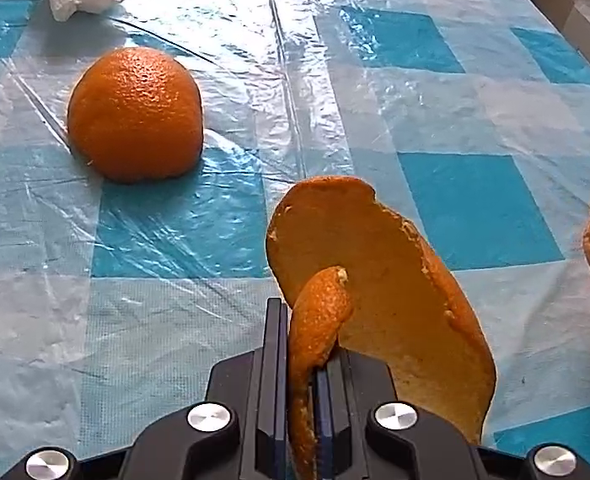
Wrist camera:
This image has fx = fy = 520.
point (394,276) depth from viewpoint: 12 centimetres
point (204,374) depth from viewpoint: 13 centimetres
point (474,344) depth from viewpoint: 11 centimetres
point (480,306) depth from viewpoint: 16 centimetres
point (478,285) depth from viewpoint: 17 centimetres
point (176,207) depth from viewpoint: 17 centimetres
